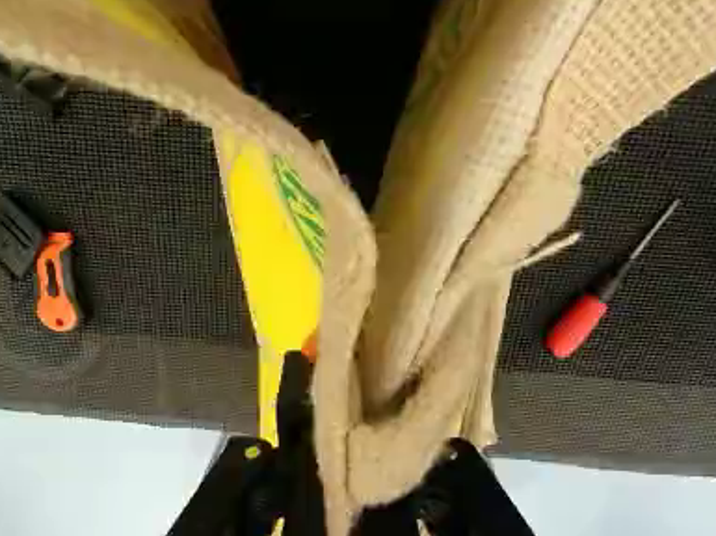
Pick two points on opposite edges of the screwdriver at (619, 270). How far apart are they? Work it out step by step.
Physical span ≈ 17.1 cm
Endpoints: (552, 354), (678, 199)
Apparent span = √((678 - 552)² + (354 - 199)²) = 200 px
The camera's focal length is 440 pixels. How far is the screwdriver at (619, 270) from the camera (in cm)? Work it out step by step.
Distance from the camera = focal length × physical span / apparent span = 440 × 17.1 / 200 = 37.6 cm
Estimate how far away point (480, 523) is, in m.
0.10
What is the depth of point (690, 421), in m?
0.47
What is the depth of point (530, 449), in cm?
49.0
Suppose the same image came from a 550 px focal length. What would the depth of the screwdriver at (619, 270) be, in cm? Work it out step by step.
Distance from the camera = focal length × physical span / apparent span = 550 × 17.1 / 200 = 47.0 cm
